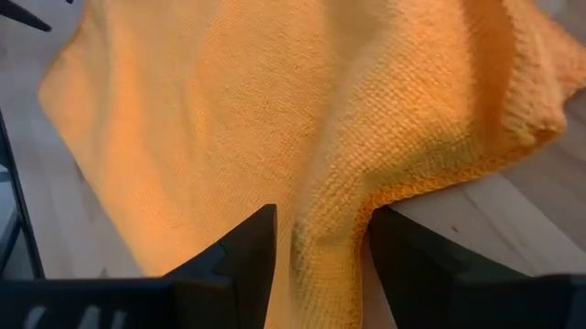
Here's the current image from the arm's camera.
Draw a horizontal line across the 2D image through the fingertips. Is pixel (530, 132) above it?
yes
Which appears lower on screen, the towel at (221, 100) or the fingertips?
the fingertips
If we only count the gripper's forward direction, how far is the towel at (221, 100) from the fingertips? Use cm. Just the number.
5.8
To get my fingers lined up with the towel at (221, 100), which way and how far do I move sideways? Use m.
0.050 left
